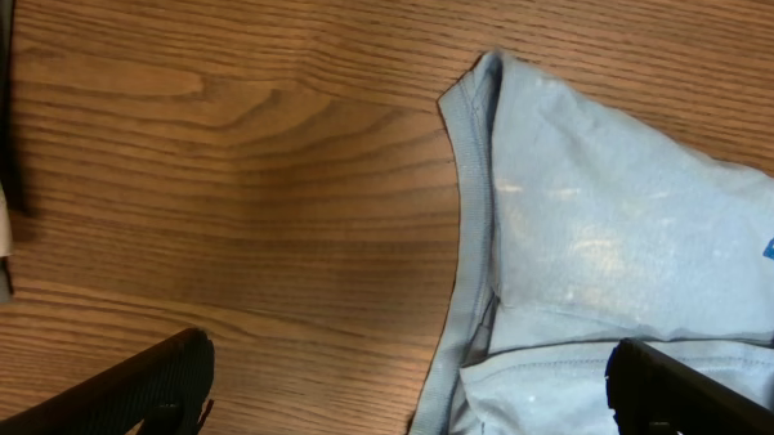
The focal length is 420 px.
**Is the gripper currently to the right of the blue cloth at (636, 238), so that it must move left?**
no

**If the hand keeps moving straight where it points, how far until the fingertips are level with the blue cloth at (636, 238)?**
0.116 meters.

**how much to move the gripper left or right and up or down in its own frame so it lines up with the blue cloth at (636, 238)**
0.116 meters to the right, 0.038 meters down.

